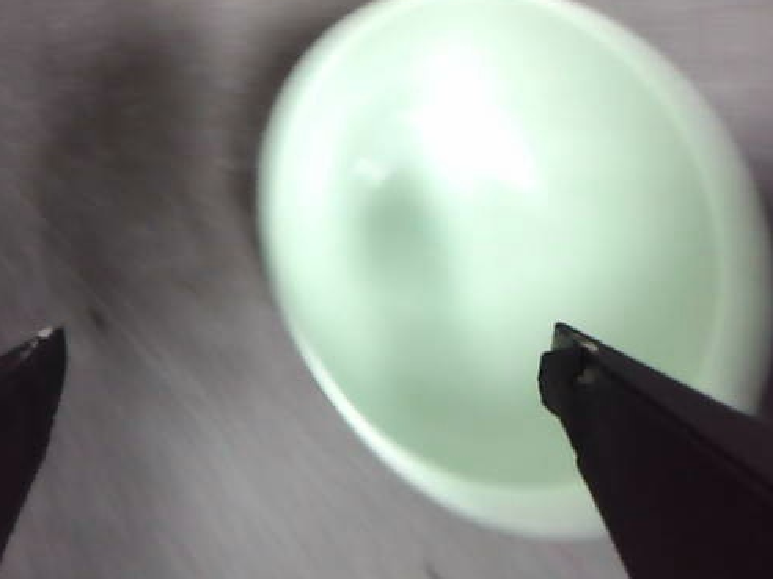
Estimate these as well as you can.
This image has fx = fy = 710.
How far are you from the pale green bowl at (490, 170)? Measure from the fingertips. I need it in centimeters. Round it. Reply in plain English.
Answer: Estimated at 13 cm.
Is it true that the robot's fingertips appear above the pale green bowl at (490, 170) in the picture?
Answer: No.
